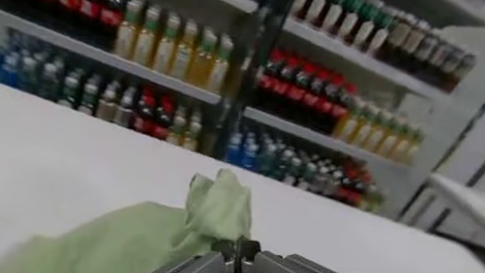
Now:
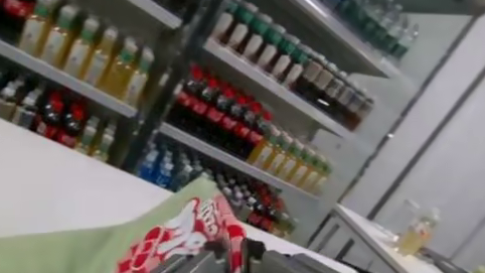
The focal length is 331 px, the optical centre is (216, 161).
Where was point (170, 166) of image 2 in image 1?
[254, 147]
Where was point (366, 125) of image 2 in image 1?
[466, 84]
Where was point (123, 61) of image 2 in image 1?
[204, 52]
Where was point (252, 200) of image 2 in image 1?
[337, 175]
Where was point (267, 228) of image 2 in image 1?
[353, 201]
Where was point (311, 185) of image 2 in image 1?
[401, 155]
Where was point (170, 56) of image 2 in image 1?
[249, 41]
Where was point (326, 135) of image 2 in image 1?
[417, 101]
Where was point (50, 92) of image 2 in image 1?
[143, 89]
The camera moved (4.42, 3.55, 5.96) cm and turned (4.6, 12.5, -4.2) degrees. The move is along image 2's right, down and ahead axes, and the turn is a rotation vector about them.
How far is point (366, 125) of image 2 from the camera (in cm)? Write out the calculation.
Match in image 1: (466, 84)
Lens distortion: small
Without the rotation = (466, 84) rotated by (-4.6, -12.5, 4.2) degrees = (368, 133)
Parallax in y = 133 - 125 = 8 px, too small to triangulate
Estimated depth ≈ 160.4 cm
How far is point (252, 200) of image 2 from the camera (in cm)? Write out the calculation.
Match in image 1: (337, 175)
Lens distortion: small
Without the rotation = (337, 175) rotated by (-4.6, -12.5, 4.2) degrees = (258, 206)
Parallax in x = 258 - 252 = 6 px, too small to triangulate
Estimated depth ≈ 154.5 cm
